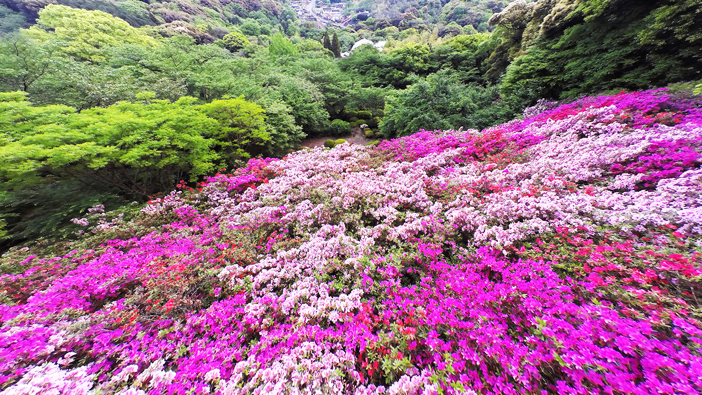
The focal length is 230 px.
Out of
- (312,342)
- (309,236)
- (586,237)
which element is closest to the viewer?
(312,342)

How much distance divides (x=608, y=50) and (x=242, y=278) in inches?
555

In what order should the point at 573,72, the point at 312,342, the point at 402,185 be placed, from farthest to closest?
the point at 573,72 > the point at 402,185 > the point at 312,342

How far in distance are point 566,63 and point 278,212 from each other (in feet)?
43.1

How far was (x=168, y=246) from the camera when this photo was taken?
4.67m

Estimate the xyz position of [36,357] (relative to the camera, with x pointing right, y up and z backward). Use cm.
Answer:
(-320, -163, -233)

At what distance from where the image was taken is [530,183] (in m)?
4.73

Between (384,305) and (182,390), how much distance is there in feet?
7.65

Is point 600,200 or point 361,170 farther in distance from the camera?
point 361,170

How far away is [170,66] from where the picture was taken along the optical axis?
11.6 metres

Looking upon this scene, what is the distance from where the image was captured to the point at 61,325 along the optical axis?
2729mm

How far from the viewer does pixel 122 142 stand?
5957 millimetres

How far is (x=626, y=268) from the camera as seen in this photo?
8.41ft

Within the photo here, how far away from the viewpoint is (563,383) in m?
1.83

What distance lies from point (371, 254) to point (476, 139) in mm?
6081

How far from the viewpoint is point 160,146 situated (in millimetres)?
6832

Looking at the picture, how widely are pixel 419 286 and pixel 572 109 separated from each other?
335 inches

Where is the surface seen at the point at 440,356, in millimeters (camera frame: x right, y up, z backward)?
(932, -1650, -2377)

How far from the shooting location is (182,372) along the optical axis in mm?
2381

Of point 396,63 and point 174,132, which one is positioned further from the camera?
point 396,63

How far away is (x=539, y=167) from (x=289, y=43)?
35.1m

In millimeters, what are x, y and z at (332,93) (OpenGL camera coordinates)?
(-1438, 7897, -17375)

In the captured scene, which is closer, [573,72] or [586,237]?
[586,237]
